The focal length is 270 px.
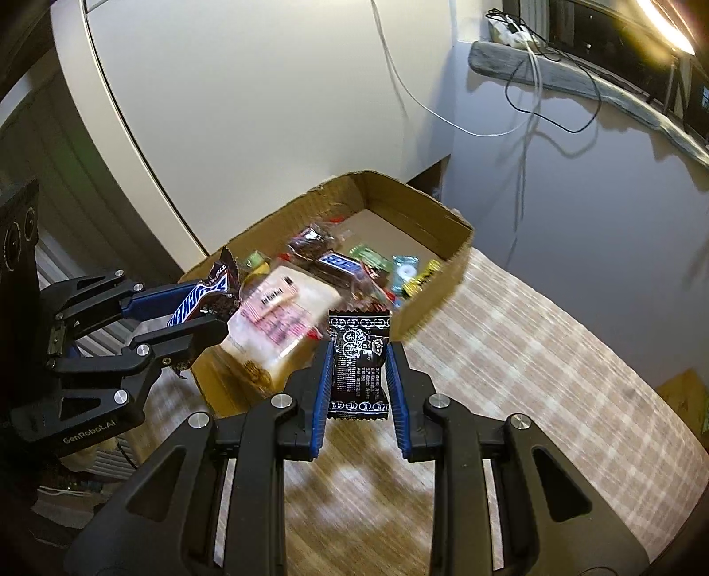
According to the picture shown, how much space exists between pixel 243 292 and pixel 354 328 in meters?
0.15

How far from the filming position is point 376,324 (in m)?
0.12

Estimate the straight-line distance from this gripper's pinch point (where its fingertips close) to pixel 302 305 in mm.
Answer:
107

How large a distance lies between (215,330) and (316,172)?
344mm

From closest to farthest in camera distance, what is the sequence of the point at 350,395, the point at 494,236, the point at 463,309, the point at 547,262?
the point at 350,395, the point at 463,309, the point at 547,262, the point at 494,236

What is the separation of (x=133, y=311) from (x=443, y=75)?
65.0 centimetres

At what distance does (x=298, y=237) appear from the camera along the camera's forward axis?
0.895 feet

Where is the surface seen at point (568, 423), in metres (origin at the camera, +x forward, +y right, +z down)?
(0.159, 0.187, 0.126)

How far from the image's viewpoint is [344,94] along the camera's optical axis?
34.8 centimetres

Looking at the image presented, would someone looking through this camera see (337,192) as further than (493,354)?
Yes

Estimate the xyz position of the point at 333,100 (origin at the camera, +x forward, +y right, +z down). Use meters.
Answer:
(0.344, -0.033, -0.266)

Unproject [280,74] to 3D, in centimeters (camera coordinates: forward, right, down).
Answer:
(26.6, -9.6, -26.1)

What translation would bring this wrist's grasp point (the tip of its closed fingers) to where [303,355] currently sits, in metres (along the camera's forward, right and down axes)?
(0.080, -0.043, 0.024)

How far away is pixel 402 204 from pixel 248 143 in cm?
21.2

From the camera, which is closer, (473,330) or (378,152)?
(473,330)

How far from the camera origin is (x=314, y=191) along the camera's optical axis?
293mm

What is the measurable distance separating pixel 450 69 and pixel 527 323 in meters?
0.56

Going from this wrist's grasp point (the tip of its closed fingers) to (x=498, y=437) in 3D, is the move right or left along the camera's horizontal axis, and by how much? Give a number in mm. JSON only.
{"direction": "right", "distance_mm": 41}

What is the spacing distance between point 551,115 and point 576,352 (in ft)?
1.54

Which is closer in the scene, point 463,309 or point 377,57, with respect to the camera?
point 463,309

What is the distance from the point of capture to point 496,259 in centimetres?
75.0

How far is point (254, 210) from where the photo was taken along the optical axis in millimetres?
368

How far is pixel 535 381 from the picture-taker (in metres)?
0.19

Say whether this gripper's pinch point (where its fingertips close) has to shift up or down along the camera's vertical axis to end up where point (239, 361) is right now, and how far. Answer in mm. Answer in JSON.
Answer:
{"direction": "down", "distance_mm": 28}

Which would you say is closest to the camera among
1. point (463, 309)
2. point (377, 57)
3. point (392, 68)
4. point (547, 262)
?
point (463, 309)

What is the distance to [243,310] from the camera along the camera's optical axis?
0.22 meters

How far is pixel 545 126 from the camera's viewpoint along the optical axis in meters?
0.39
